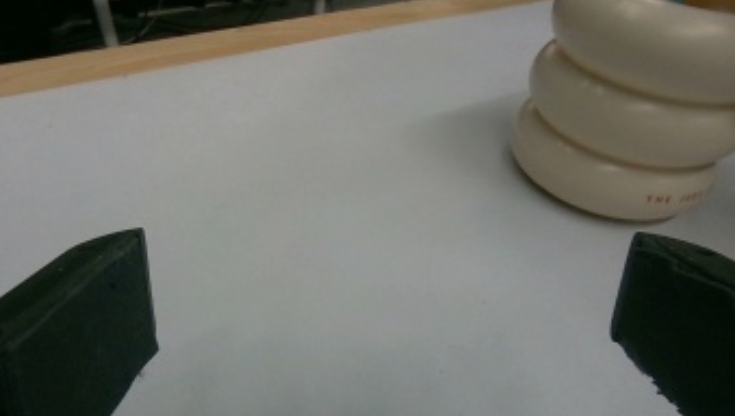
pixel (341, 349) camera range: 17.2 cm.
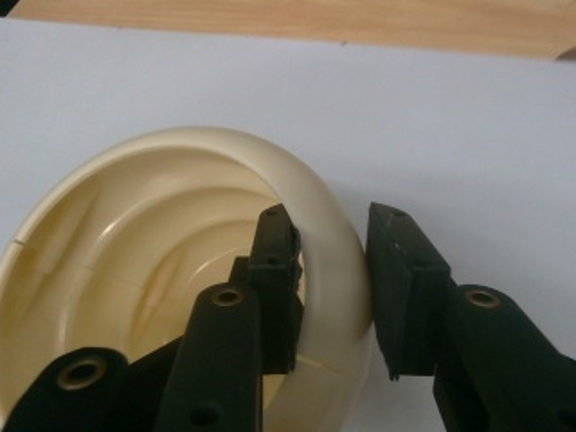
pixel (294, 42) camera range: 27.3 cm.
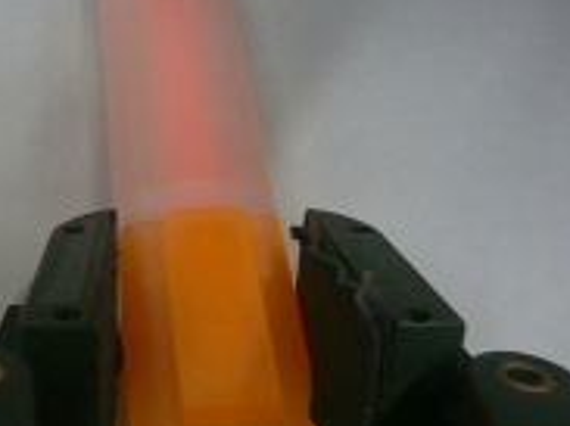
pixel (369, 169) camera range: 13.3 cm.
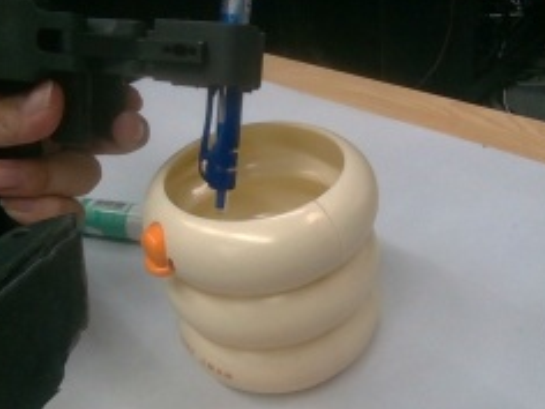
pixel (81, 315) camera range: 8.7 cm.
